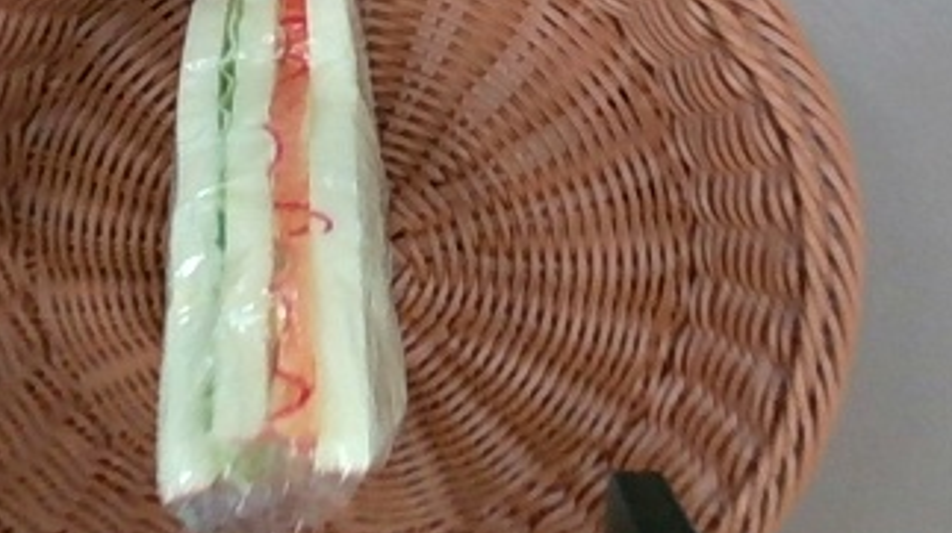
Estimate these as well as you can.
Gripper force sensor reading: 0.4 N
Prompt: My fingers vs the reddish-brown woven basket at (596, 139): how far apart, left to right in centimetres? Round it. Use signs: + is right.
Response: 8

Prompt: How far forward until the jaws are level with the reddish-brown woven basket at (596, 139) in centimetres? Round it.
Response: 19

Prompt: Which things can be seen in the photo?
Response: A plastic-wrapped sandwich, a round woven basket, a plain grey surface and a dark gripper tip are in view.

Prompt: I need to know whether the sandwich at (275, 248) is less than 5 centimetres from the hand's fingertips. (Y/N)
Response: N.

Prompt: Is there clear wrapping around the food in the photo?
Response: Yes, clear plastic wrap

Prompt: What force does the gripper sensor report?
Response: 0.4 N

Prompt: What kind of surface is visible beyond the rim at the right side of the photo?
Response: A plain grey surface

